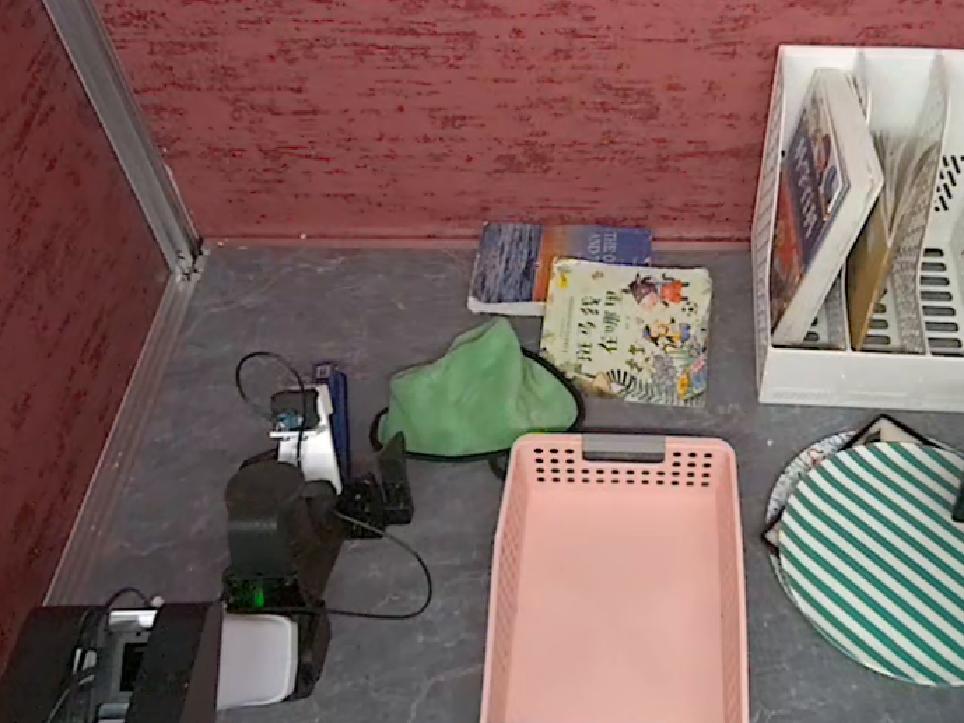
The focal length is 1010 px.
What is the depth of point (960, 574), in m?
0.934
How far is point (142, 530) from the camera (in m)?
1.000
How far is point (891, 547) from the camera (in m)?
0.953
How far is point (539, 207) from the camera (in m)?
1.223
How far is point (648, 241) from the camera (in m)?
1.231
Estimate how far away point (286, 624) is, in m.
0.683
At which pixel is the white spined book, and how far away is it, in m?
(833, 183), 0.955 m
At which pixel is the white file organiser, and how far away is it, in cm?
(928, 230), 105.2 cm
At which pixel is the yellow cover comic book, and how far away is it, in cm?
(891, 237), 92.2 cm
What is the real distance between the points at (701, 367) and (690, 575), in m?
0.247
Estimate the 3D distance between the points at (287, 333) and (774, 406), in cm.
54.9
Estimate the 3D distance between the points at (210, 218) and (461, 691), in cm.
67.9
